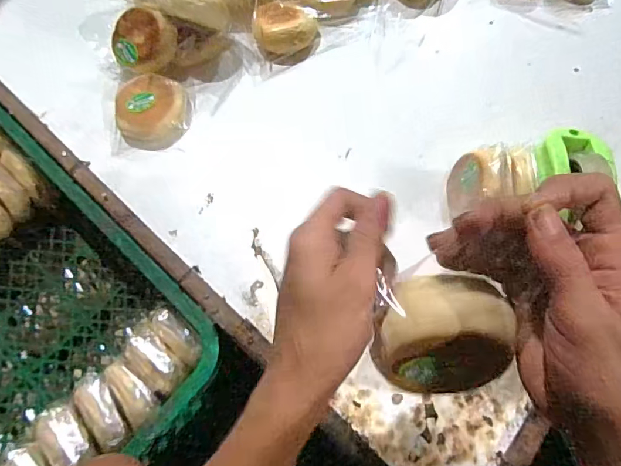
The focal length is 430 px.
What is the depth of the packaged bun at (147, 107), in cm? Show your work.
Opposite edges: (152, 73), (152, 150)
Actual size ≈ 10.2 cm
Size in the image = 150 - 73 = 77 px
Depth = focal length × actual size / size in the image = 430 × 10.2 / 77 = 57.0 cm
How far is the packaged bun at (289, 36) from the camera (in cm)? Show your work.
Opposite edges: (252, 32), (319, 32)
Actual size ≈ 9.9 cm
Size in the image = 319 - 252 = 67 px
Depth = focal length × actual size / size in the image = 430 × 9.9 / 67 = 63.5 cm
